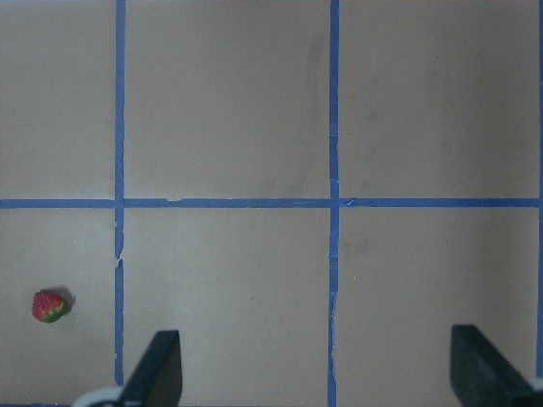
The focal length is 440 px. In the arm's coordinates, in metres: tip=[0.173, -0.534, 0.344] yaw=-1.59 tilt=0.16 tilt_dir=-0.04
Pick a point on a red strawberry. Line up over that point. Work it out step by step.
Red strawberry: pixel (49, 304)
Spot straight below the gripper: (293, 245)
Offset right in the image ≈ -0.269 m
Offset up in the image ≈ -0.055 m
Image right, in the arm's axes = (cos(yaw), sin(yaw)) = (cos(-1.59), sin(-1.59)) = (-0.019, -1.000)
Image up, in the arm's axes = (-sin(yaw), cos(yaw)) = (1.000, -0.019)
Move = offset right × image right + offset up × image up = -0.269 × (-0.019, -1.000) + (-0.055) × (1.000, -0.019) = (-0.050, 0.270) m
Target = tip + move = (0.173, -0.534) + (-0.050, 0.270) = (0.123, -0.264) m
Distance to move = √((-0.050)² + 0.270²) = 0.275 m
Lined up already (within 0.02 m)? 0.275 ≥ 0.02, so no
